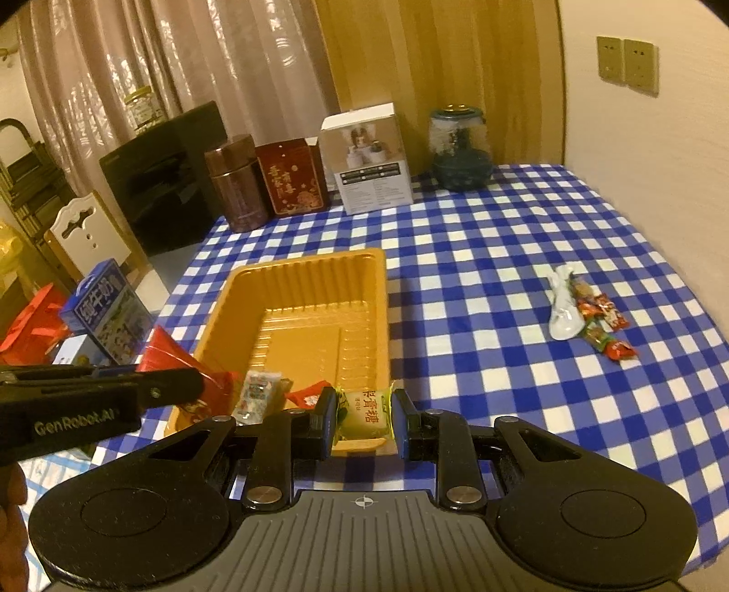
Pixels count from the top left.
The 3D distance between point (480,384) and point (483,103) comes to 59.6 centimeters.
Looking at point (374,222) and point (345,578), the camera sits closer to point (345,578).
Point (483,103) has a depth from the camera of 58.8 centimeters.
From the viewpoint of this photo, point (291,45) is 108.1 centimeters away.
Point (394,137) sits 53.0 centimeters from the camera.
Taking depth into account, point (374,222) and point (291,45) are 113.5 centimeters apart.
